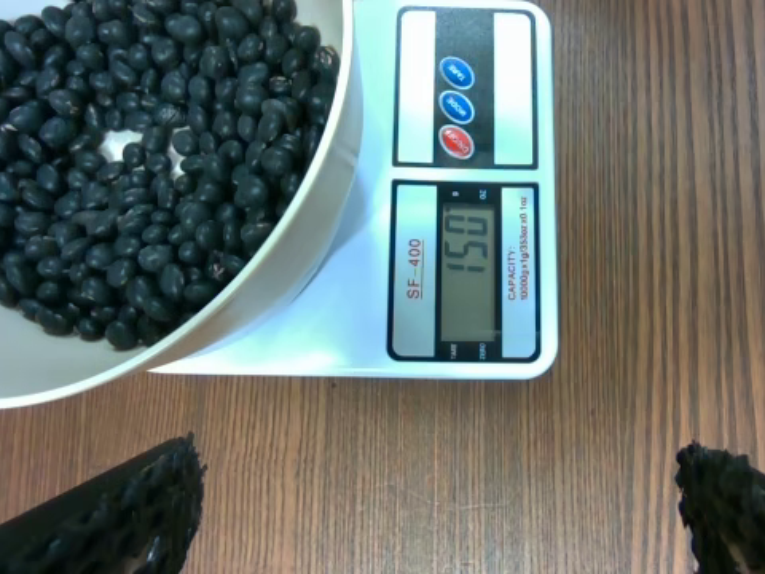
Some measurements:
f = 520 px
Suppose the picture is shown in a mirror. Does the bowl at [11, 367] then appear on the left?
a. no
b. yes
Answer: a.
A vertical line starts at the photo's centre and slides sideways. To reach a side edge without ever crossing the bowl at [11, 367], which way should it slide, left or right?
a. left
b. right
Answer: b.
